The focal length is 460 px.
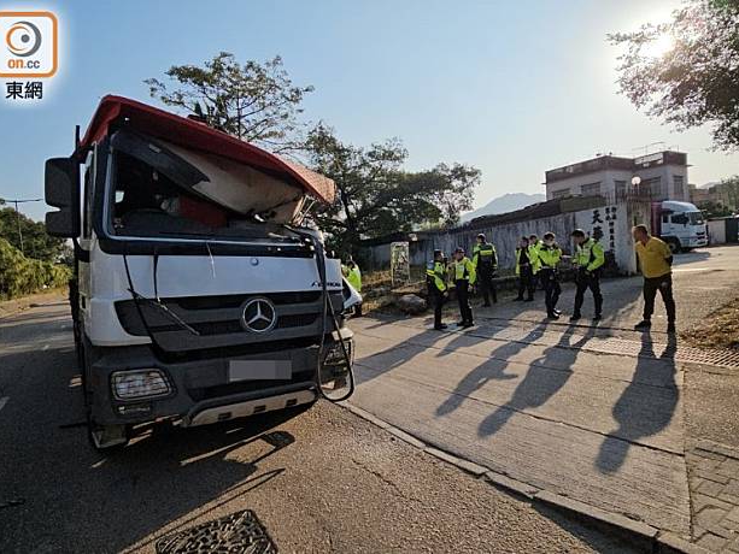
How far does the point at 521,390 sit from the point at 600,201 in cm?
1495

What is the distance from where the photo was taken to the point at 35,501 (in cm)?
332

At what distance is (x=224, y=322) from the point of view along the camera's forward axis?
340cm

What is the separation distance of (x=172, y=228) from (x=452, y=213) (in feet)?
96.6

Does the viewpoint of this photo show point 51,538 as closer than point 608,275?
Yes

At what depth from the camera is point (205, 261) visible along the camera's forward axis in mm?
3384

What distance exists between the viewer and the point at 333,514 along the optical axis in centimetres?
296

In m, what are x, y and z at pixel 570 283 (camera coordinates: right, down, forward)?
(6.09, 0.20, 14.11)

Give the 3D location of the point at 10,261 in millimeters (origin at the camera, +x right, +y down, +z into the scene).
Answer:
(-21993, -921, 28111)

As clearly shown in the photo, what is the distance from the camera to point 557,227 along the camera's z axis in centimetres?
1793

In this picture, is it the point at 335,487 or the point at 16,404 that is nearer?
the point at 335,487

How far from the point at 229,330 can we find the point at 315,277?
0.86 m

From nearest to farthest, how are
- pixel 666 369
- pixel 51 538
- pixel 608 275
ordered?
1. pixel 51 538
2. pixel 666 369
3. pixel 608 275

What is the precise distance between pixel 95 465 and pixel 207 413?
153 cm

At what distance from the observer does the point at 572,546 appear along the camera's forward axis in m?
2.56

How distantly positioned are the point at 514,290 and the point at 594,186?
116 feet

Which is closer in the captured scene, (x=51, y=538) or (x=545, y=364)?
(x=51, y=538)

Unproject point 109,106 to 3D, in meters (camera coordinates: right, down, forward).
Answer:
(-1.98, -1.30, 3.50)

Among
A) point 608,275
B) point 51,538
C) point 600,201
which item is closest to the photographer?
point 51,538

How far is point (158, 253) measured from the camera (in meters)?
3.23

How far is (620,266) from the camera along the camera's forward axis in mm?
15052

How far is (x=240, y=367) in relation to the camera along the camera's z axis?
11.1 feet

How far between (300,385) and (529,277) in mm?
9611
